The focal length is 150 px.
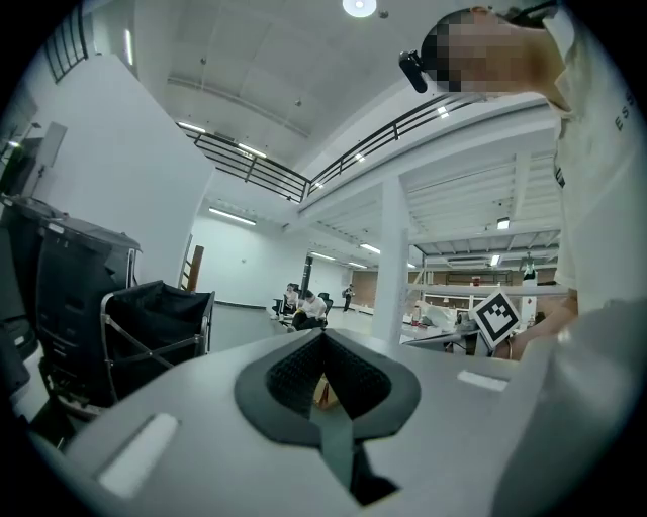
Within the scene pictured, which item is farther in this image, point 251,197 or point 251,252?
point 251,252

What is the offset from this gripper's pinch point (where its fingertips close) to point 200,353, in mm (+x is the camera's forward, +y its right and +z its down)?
(386, -550, 377)

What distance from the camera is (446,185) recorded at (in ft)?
5.74

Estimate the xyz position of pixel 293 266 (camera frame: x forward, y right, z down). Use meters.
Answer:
(4.740, -0.945, 0.298)

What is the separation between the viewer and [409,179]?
1599 millimetres

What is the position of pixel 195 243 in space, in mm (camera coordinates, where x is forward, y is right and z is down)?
(3158, -3200, -321)

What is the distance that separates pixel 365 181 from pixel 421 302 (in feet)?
5.55

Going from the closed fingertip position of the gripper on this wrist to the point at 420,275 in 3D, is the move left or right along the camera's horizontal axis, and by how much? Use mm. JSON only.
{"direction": "right", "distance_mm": 1117}

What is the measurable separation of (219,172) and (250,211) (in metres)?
1.34

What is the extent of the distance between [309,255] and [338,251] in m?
1.01

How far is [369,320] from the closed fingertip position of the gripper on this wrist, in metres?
5.82

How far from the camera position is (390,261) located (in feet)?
4.60

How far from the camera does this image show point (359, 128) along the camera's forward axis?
135.81 inches

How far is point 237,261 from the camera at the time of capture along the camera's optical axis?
3.77 m

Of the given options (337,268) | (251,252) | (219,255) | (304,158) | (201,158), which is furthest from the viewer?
(337,268)

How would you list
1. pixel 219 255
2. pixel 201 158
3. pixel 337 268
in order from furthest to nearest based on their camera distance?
pixel 337 268
pixel 219 255
pixel 201 158

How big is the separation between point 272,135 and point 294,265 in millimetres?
4913

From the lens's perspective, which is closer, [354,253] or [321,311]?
[321,311]

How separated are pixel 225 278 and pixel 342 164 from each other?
391.7cm

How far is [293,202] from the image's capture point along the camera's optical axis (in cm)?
351.4

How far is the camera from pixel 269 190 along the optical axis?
10.492 ft

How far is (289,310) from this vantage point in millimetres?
3742

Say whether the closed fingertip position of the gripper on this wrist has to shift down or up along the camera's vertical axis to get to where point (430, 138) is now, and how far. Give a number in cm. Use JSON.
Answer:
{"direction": "up", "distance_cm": 140.2}

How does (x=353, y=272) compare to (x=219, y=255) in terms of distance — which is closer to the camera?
(x=219, y=255)

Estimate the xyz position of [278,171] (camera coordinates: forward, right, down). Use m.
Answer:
(3.613, -1.184, -2.249)

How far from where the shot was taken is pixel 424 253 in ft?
5.55

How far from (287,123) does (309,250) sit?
452.4 centimetres
